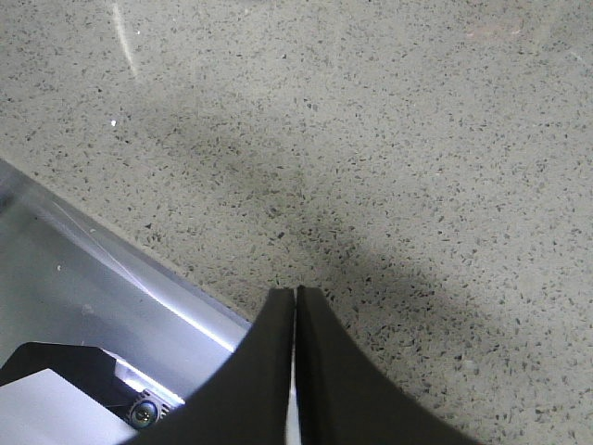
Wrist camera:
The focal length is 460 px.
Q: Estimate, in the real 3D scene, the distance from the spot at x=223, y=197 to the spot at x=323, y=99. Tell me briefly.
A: About 8.3 cm.
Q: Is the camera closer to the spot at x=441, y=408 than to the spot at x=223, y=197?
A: Yes
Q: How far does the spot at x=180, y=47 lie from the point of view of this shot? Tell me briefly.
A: It's 27.3 cm away.
